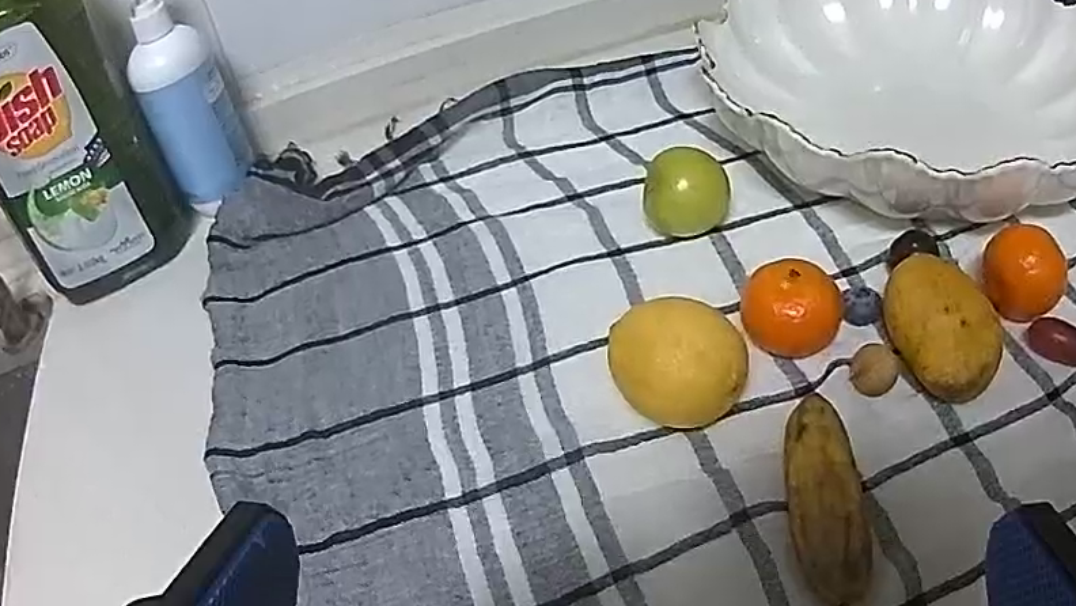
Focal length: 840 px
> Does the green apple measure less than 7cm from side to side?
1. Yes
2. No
1. Yes
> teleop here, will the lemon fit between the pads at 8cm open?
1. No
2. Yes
2. Yes
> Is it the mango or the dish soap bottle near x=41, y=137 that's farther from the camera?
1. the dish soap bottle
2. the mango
1. the dish soap bottle
